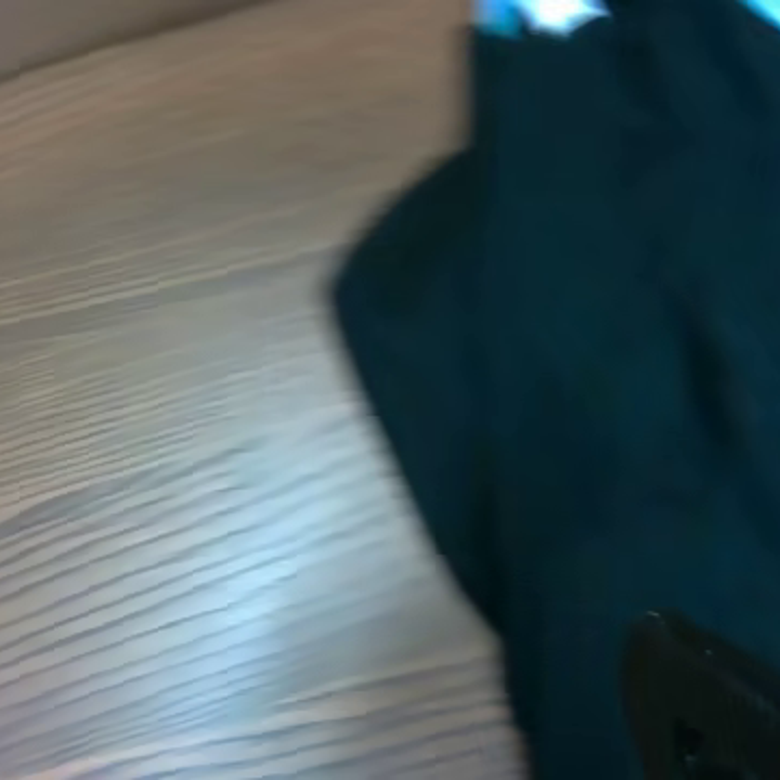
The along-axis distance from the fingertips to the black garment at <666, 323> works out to 23.9 centimeters.
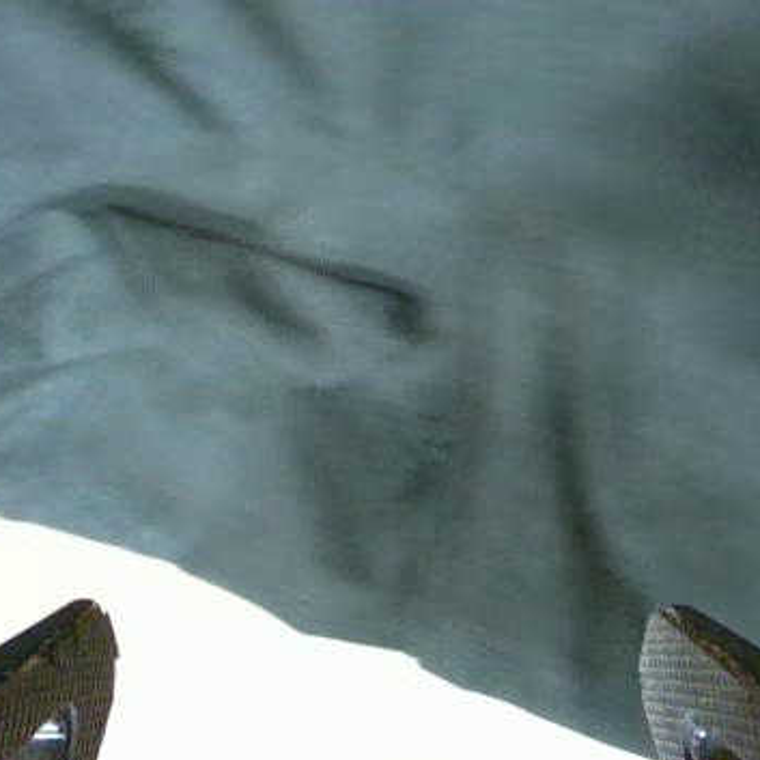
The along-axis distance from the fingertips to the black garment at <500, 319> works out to 8.1 centimeters.
